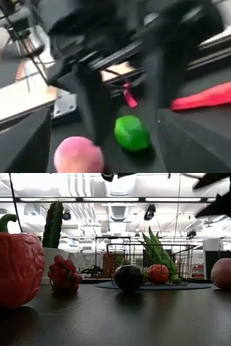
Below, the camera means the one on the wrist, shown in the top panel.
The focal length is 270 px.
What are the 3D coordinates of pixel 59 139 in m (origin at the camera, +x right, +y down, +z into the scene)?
(-0.111, 0.104, 0.510)

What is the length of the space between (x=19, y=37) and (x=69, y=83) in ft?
2.75

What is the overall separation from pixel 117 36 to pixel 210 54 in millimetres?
388

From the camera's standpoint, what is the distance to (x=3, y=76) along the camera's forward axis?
308.4 cm

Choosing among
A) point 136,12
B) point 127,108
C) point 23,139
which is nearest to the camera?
point 23,139

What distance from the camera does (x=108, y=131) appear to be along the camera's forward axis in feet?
0.85

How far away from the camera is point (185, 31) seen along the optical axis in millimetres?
213

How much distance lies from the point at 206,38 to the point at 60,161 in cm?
26.1

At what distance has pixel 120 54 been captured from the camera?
25.2 cm

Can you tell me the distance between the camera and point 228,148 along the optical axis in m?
0.07

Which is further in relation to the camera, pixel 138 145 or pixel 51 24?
pixel 138 145

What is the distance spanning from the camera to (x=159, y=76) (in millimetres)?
208

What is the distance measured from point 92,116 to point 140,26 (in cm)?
9.4

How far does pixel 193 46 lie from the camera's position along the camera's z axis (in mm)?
227

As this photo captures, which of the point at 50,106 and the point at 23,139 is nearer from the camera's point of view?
the point at 23,139

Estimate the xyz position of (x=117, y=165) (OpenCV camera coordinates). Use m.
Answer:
(0.001, 0.123, 0.424)

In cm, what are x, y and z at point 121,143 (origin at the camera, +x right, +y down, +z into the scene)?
(0.7, 8.9, 42.5)

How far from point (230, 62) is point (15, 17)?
2.369 ft

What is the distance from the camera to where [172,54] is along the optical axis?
0.727 ft

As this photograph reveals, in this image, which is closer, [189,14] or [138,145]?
[189,14]

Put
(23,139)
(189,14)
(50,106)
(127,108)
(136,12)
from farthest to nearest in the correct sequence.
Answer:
(50,106)
(127,108)
(136,12)
(189,14)
(23,139)

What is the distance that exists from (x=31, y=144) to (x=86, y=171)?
319 millimetres

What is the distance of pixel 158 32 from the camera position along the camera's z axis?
0.21 metres
